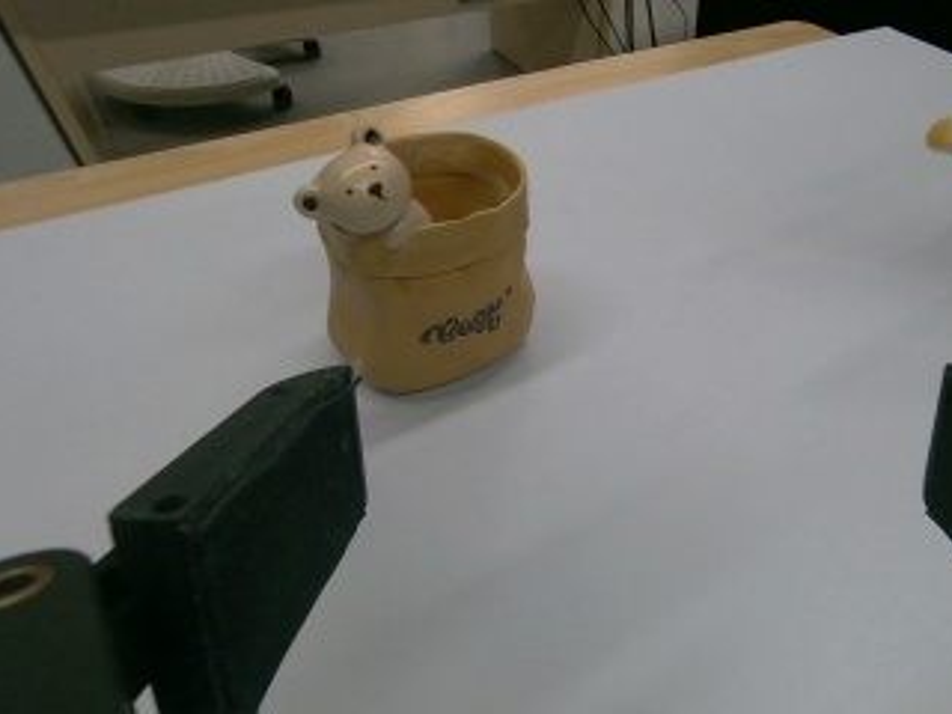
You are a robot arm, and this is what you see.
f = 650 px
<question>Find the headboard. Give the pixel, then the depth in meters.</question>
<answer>I can't find the headboard in this picture.</answer>
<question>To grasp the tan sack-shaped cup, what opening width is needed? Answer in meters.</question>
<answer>About 0.073 meters across.</answer>
